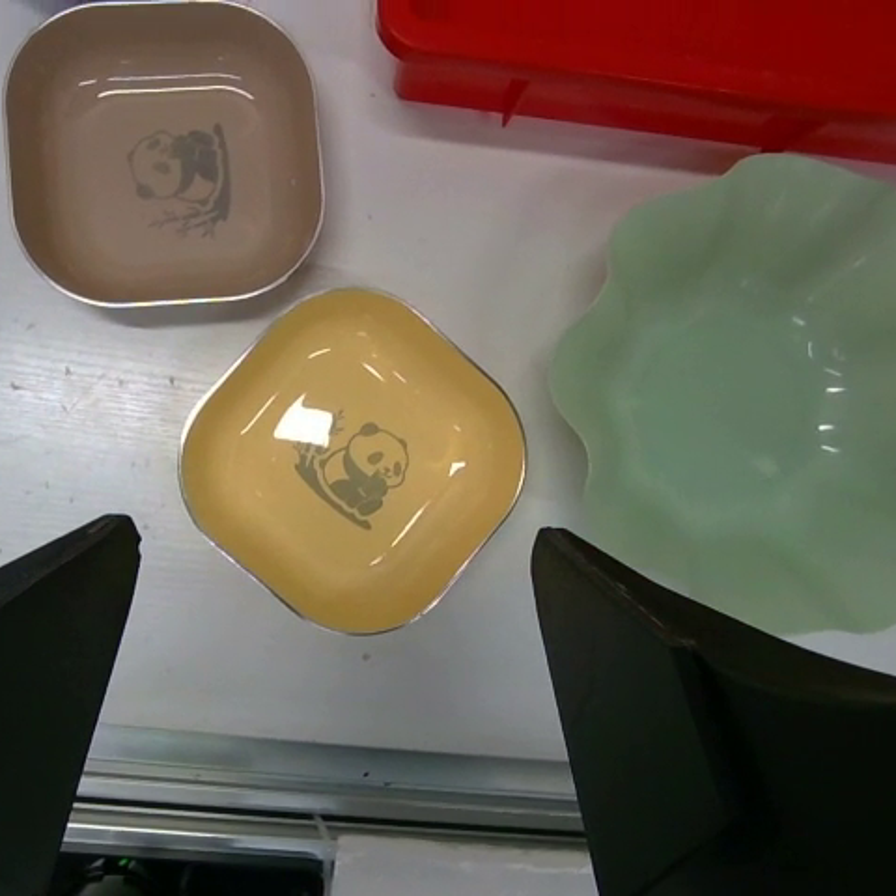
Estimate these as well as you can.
(1) Hooking the green dish at x=756, y=378 and towing it rightward across the picture would take it which way, toward the centre or away from the centre?
Solution: away from the centre
(2) If you read the photo like a line of Hebrew text, does the green dish at x=756, y=378 come before or after the middle?
Solution: before
